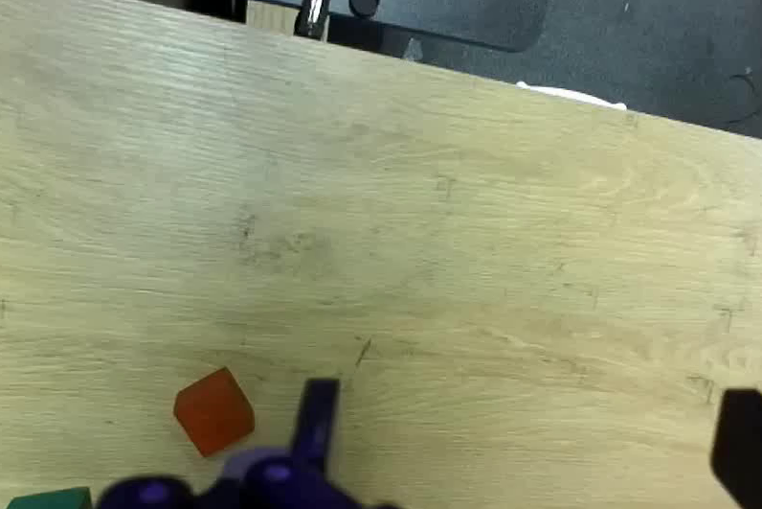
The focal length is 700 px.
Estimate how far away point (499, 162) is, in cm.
51.1
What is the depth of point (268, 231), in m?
0.480
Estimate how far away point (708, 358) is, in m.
0.598
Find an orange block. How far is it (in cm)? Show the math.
Location: (212, 410)
Endpoints: (195, 382), (232, 443)
Size in pixels = √((232 − 195)² + (443 − 382)²) = 71 px
Real size ≈ 5.2 cm
Distance from the camera = focal length × real size ÷ size in pixels = 700 × 5.2 ÷ 71 = 51.3 cm
